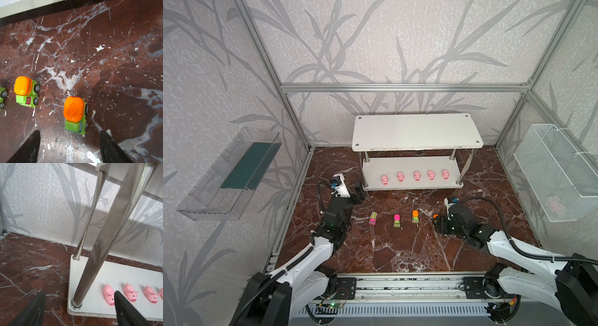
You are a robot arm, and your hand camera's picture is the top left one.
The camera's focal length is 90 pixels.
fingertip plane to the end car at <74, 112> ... 2 centimeters.
